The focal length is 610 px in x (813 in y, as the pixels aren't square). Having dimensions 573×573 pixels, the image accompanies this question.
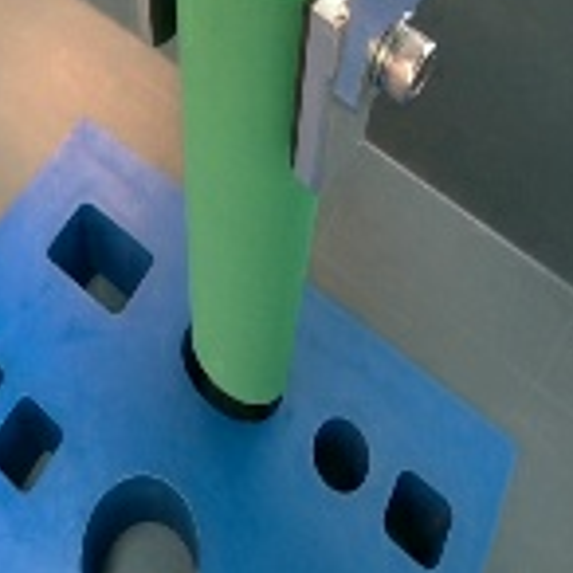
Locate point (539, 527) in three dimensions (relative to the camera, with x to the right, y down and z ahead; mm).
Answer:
(115, 82, 305)

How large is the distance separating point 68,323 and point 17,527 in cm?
6.4

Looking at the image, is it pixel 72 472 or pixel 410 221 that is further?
pixel 410 221

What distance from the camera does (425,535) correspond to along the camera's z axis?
26.9cm

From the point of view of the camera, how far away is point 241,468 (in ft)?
0.796

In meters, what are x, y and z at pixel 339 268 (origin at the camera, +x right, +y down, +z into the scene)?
(0.028, -0.008, 0.344)

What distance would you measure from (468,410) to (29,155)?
0.258 metres

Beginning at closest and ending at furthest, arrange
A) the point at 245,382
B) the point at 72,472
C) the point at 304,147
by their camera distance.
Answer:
the point at 304,147 → the point at 245,382 → the point at 72,472

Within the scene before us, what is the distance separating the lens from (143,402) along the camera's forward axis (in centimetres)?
24.7

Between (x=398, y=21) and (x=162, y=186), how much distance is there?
0.193 meters

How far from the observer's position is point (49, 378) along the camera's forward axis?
9.62 inches

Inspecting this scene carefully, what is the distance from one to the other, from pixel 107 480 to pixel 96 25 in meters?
0.255

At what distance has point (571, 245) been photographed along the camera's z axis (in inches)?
13.75

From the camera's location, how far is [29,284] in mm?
259

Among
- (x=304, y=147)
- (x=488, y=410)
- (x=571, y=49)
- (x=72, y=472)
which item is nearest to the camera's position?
(x=304, y=147)

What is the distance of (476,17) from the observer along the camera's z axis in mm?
313

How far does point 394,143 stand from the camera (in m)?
0.374

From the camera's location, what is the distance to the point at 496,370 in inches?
13.13

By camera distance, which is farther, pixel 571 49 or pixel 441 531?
pixel 571 49

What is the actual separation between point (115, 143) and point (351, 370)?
0.140m

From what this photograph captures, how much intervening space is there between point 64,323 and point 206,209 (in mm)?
122

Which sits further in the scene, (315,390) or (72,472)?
(315,390)

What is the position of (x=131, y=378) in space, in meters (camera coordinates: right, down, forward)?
(-0.064, 0.028, 0.250)
